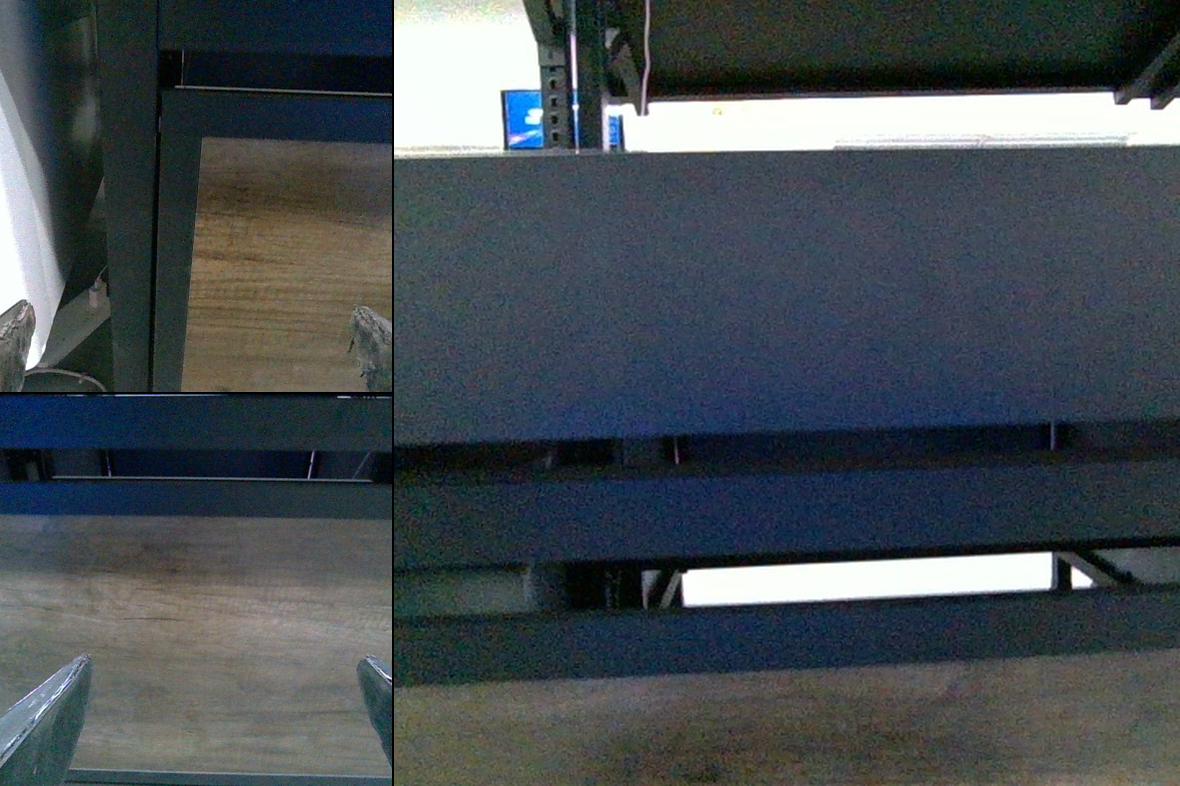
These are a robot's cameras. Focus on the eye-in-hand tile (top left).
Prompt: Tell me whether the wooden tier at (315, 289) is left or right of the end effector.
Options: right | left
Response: right

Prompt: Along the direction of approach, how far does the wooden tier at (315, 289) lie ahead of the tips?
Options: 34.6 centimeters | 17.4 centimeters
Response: 17.4 centimeters

